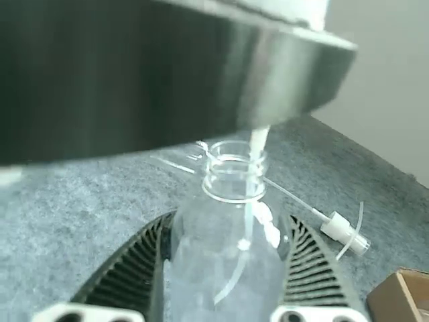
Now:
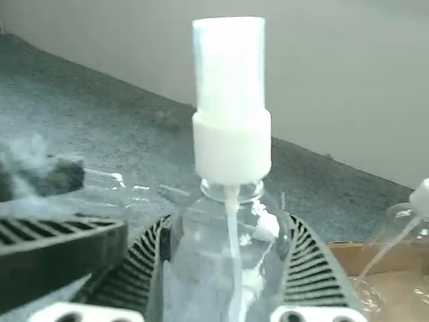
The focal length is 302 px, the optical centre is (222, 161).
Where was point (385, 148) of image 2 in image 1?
out of view
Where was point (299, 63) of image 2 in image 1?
[410, 71]
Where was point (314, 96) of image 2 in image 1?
[416, 109]
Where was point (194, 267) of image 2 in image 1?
moved
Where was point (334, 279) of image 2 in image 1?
on the gripper
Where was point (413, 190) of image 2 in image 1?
out of view
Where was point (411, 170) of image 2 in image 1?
out of view
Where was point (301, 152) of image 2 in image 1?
[384, 166]
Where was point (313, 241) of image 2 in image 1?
on the gripper
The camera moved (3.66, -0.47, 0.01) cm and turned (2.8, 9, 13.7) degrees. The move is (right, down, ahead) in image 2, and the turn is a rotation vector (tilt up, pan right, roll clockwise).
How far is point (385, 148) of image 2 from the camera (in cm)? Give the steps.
Same point in image 1: out of view, so can't triangulate
Estimated depth ≈ 42.3 cm
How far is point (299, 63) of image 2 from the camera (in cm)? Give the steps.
Same point in image 1: (410, 71)
Lens distortion: small
Corrected for the turn = (410, 71) rotated by (-2.8, -9, -13.7) degrees = (326, 60)
Shift in x = 326 − 299 = 27 px
Pixels from centre = 326 − 222 = 104 px
Depth = (focal length × move right − pixels from centre × move ahead) / shift = (302 × 3.66 − 104 × 0.01) / 27 = (1105.32 − 1.04) / 27 = 1104.28 / 27 = 40.9 cm
